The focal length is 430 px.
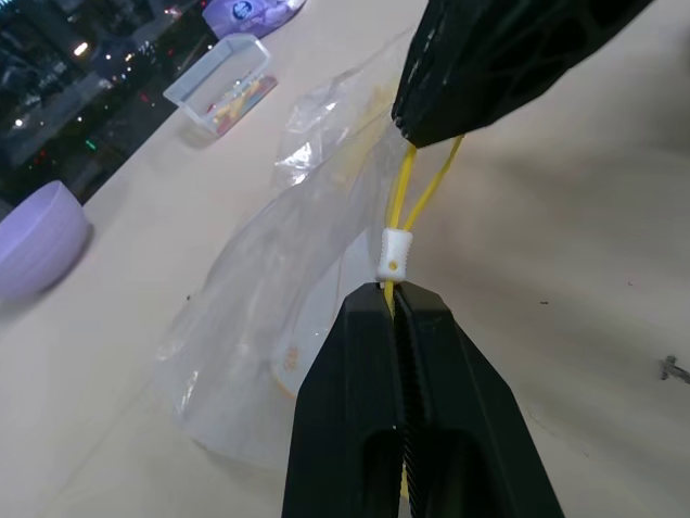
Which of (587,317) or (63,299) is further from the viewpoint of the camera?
(63,299)

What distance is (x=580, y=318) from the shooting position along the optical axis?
133 millimetres

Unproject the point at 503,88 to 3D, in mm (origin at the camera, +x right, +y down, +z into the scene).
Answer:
(33, -35, 88)

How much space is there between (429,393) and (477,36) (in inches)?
2.52

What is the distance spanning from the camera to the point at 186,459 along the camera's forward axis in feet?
0.587

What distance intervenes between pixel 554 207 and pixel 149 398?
0.210m

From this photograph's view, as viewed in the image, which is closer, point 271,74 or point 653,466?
point 653,466

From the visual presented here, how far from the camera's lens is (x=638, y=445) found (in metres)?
0.106

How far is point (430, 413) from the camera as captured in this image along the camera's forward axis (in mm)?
61

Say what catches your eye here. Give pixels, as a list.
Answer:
- clear plastic bag (271,315)

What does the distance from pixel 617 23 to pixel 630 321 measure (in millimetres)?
85

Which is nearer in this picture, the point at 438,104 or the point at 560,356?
the point at 438,104

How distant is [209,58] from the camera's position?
0.459m

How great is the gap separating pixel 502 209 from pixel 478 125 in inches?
3.33

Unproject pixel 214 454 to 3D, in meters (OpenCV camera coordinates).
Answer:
(-0.053, 0.080, 0.173)

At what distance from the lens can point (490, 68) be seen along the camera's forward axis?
0.270 ft

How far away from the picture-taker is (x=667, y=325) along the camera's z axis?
119 mm

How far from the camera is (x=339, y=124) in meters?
0.272
